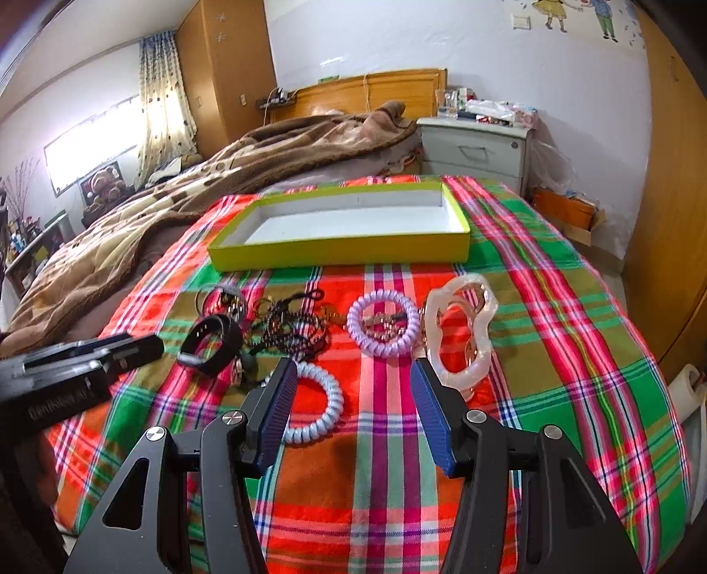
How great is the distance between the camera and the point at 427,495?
107 millimetres

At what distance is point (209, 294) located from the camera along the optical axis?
25.9 cm

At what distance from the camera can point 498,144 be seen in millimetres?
702

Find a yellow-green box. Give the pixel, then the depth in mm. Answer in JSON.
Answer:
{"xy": [340, 256], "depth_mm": 261}

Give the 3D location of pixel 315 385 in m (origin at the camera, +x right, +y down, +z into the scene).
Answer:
(-0.023, 0.057, 0.166)

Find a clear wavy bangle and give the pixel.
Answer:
(460, 327)

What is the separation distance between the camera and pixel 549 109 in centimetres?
76.6

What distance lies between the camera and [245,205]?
457mm

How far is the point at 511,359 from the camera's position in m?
0.161

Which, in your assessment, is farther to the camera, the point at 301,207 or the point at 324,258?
the point at 301,207

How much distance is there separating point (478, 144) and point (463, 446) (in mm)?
970

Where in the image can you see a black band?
[212, 342]

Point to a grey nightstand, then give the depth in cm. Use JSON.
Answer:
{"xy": [477, 146], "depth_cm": 75.6}

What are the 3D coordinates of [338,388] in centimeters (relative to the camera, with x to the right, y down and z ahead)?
(-0.8, 5.4, 15.4)

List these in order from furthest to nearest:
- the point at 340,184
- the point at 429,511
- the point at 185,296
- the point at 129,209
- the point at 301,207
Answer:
the point at 129,209
the point at 340,184
the point at 301,207
the point at 185,296
the point at 429,511

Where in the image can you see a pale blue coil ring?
[316,398]

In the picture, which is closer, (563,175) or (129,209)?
(563,175)

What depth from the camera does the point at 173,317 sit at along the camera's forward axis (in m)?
0.238

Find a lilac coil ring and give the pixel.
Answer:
[382,327]

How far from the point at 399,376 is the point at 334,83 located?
1.823 meters

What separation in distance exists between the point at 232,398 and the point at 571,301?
290 mm

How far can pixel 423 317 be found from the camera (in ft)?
0.500

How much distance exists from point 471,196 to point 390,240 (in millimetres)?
220
